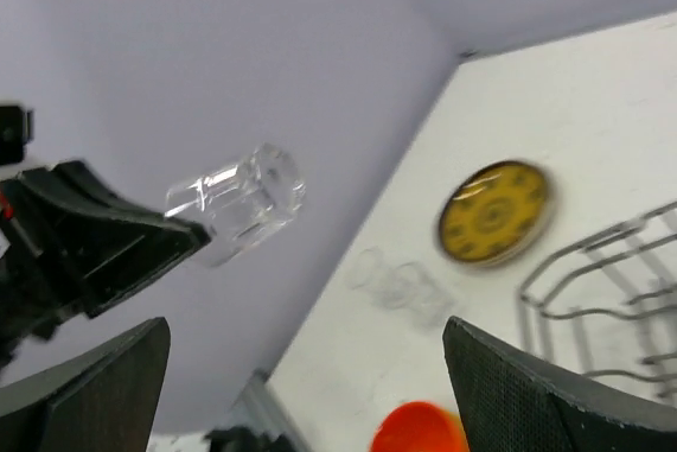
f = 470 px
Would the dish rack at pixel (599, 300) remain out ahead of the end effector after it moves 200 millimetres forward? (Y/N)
N
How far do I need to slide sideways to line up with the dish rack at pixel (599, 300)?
For the dish rack at pixel (599, 300): 277 millimetres to the right.
